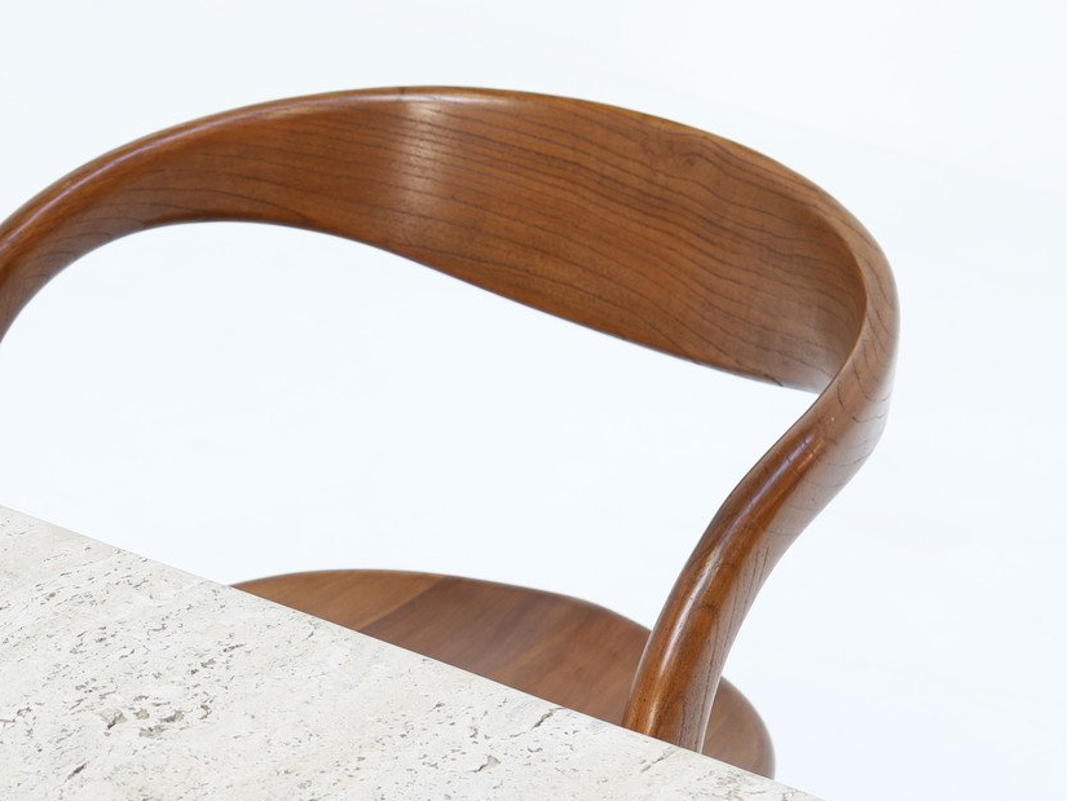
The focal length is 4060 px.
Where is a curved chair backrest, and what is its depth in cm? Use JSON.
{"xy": [533, 249], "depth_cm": 237.7}
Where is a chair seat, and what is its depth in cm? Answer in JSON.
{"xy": [510, 643], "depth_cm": 241.0}
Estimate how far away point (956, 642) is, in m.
3.22
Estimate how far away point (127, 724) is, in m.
1.86
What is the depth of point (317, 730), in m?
1.85
